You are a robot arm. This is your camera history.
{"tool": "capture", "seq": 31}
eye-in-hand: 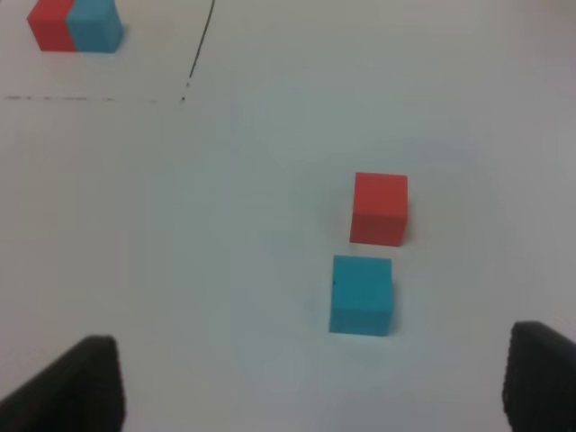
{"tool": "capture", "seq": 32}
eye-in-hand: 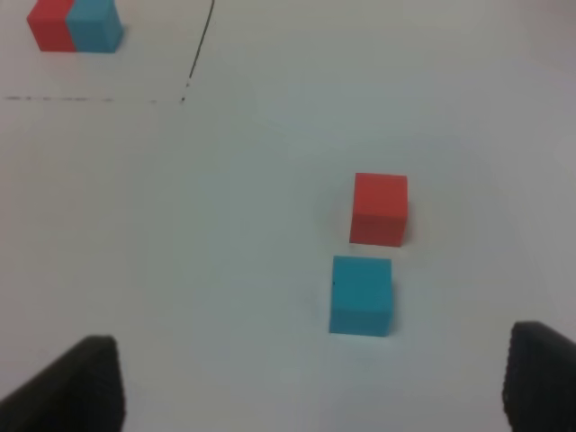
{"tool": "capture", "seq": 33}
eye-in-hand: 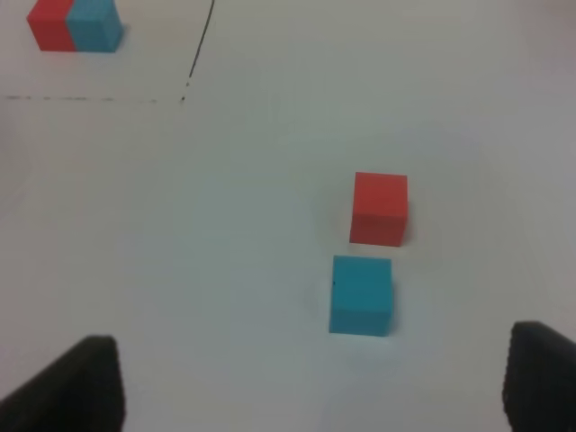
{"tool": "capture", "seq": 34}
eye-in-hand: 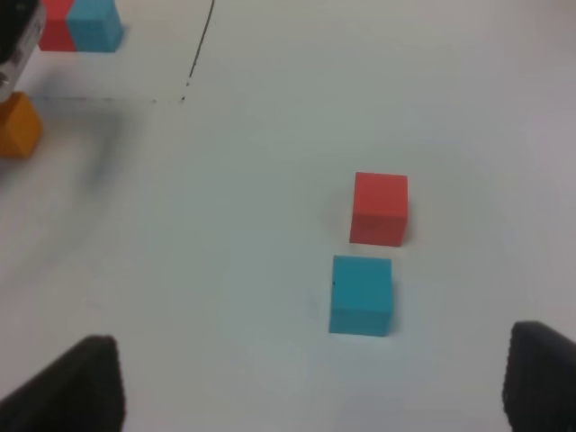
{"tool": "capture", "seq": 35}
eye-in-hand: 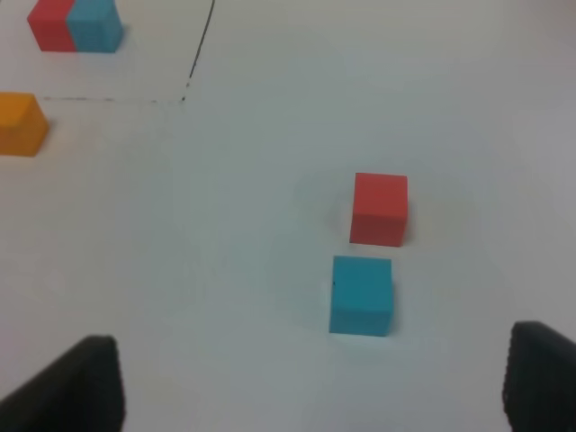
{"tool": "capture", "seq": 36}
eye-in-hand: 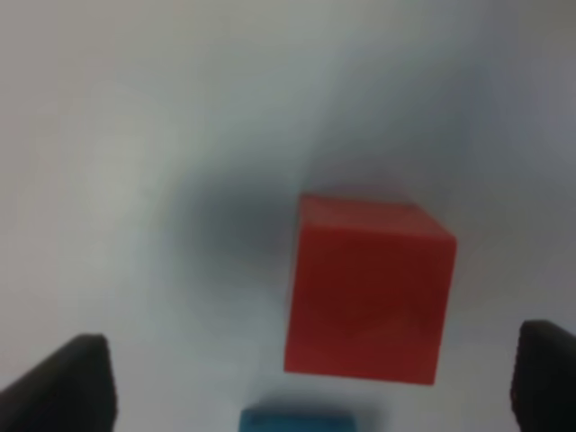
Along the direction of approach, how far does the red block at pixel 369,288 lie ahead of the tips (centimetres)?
1.3cm
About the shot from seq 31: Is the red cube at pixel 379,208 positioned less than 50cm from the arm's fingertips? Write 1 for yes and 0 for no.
1
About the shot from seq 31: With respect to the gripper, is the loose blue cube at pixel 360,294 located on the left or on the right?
Right
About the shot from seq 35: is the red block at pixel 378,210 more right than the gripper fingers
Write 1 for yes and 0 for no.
1
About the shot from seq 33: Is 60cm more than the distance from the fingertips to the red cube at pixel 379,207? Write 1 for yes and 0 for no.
1
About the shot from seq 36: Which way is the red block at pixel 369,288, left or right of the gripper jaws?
Right
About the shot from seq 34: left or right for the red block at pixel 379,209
Right
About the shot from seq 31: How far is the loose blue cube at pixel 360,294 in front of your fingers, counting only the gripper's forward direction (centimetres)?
20.5cm
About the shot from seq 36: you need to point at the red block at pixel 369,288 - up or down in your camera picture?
Up
